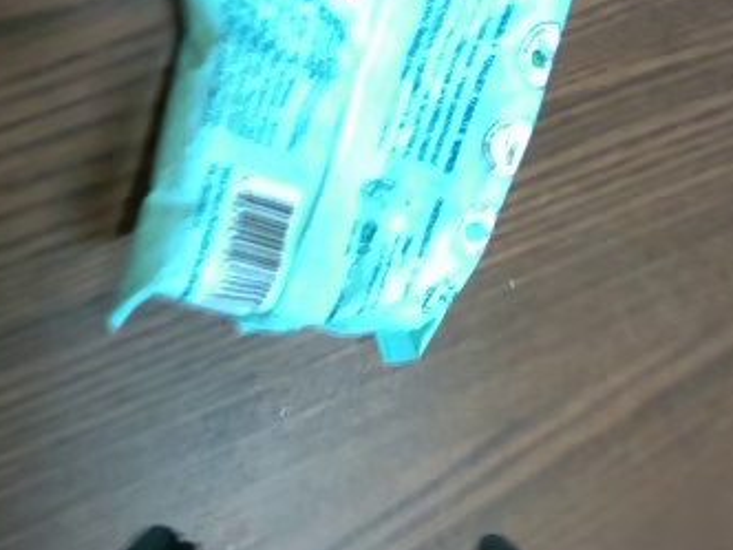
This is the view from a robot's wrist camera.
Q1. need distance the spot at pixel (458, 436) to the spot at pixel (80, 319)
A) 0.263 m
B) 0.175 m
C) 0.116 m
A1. C)

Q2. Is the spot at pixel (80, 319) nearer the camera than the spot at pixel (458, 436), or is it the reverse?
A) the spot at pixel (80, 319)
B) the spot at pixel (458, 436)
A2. A)

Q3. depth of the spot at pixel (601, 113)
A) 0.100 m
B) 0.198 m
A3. B)

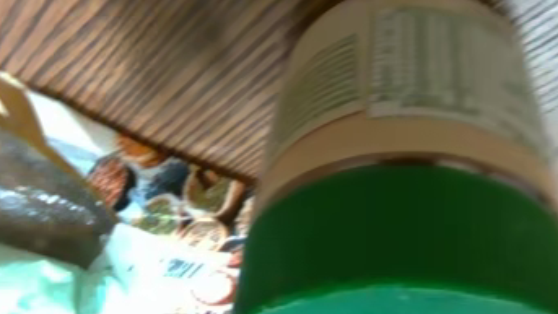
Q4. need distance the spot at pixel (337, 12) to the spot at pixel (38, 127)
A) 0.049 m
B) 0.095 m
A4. B)

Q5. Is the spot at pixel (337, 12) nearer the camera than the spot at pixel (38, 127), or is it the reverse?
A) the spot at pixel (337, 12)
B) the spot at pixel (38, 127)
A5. A)

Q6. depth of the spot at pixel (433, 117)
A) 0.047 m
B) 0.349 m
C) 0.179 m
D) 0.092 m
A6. D)

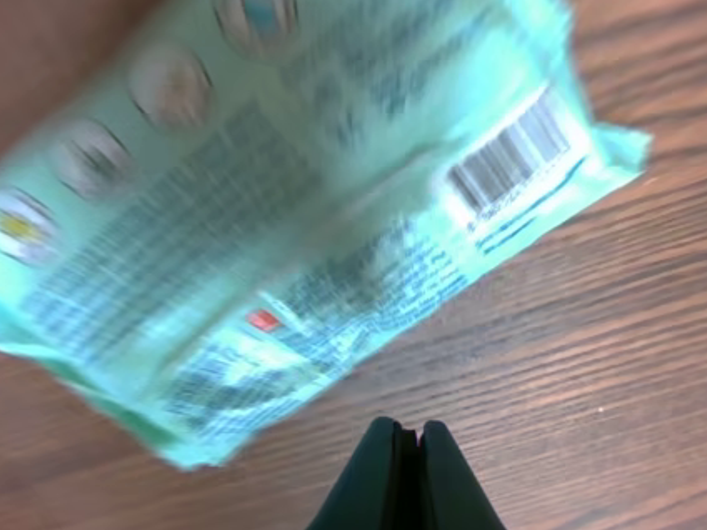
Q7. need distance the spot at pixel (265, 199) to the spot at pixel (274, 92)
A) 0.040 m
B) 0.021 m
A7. B)

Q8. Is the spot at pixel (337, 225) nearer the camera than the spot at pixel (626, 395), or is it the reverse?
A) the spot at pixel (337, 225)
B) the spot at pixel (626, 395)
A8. A)

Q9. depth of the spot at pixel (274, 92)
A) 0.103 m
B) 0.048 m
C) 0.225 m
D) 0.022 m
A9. A)

